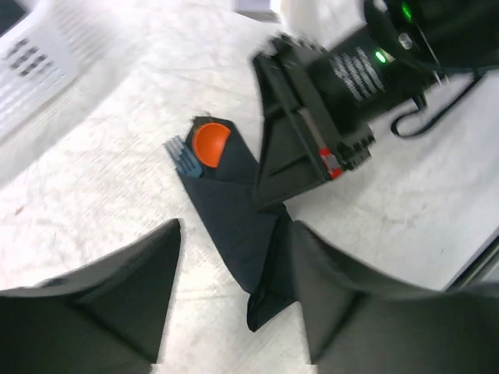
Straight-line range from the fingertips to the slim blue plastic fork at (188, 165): 17.6 centimeters.
